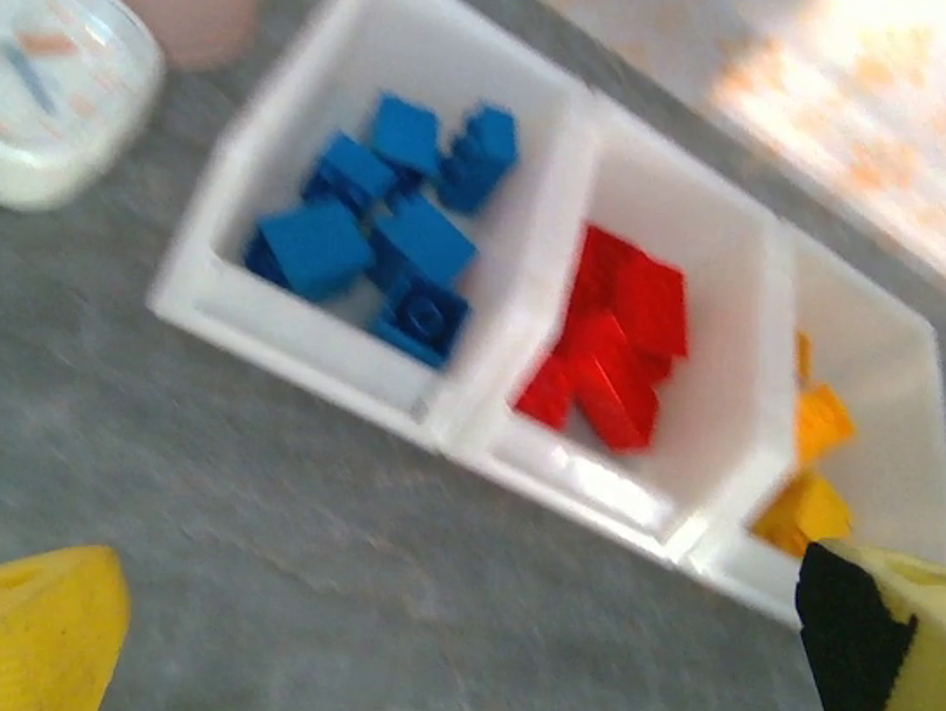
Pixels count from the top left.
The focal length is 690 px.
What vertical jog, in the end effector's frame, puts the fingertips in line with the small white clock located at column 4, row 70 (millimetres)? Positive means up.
48
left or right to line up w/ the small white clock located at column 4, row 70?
left
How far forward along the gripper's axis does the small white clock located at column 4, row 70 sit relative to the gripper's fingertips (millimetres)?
190
